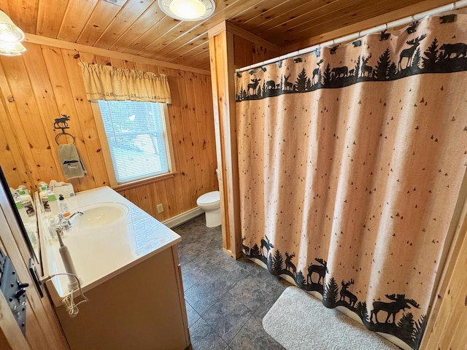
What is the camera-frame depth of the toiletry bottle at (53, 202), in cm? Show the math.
Edge pixels: (50, 186), (55, 214)
True span parallel to the image plane ≈ 21.2 cm
Apparent span = √((55 - 50)² + (214 - 186)²) = 28 px
Focal length ≈ 190 px
Distance = focal length × true span / apparent span = 190 × 21.2 / 28 = 143.9 cm
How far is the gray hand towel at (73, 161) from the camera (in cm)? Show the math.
Edge pixels: (65, 143), (77, 178)
True span parallel to the image plane ≈ 33.3 cm
Apparent span = √((77 - 65)² + (178 - 143)²) = 37 px
Distance = focal length × true span / apparent span = 190 × 33.3 / 37 = 171.0 cm
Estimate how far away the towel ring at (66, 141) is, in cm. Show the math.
Edge pixels: (54, 139), (75, 137)
True span parallel to the image plane ≈ 18.3 cm
Apparent span = √((75 - 54)² + (139 - 137)²) = 21 px
Distance = focal length × true span / apparent span = 190 × 18.3 / 21 = 165.6 cm
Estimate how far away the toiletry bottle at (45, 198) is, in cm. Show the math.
Edge pixels: (43, 182), (45, 211)
True span parallel to the image plane ≈ 21.0 cm
Apparent span = √((45 - 43)² + (211 - 182)²) = 29 px
Distance = focal length × true span / apparent span = 190 × 21.0 / 29 = 137.6 cm
